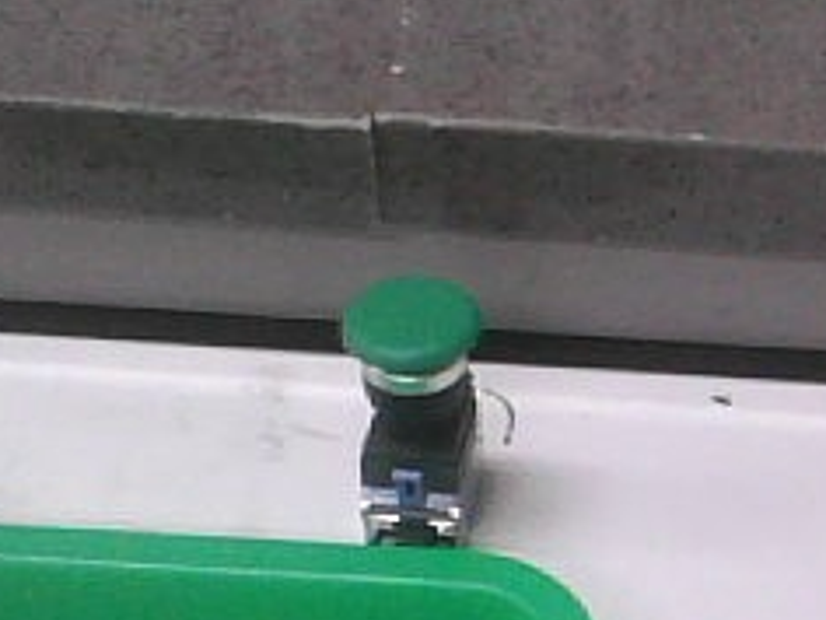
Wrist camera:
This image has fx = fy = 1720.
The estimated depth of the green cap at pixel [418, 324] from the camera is 468 mm.
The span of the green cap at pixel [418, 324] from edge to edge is 37 mm.
